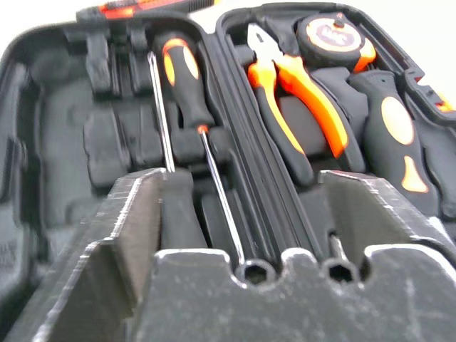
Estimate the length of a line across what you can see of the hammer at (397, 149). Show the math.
Physical span ≈ 3.5 cm
Opposite edges: (367, 160), (419, 142)
Apparent span = √((419 - 367)² + (160 - 142)²) = 55 px
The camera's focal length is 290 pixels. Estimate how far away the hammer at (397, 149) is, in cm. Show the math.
Distance = focal length × physical span / apparent span = 290 × 3.5 / 55 = 18.5 cm
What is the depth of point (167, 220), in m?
0.139
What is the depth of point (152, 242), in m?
0.085
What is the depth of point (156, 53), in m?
0.214
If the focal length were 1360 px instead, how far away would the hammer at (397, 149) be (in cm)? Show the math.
Distance = focal length × physical span / apparent span = 1360 × 3.5 / 55 = 86.5 cm
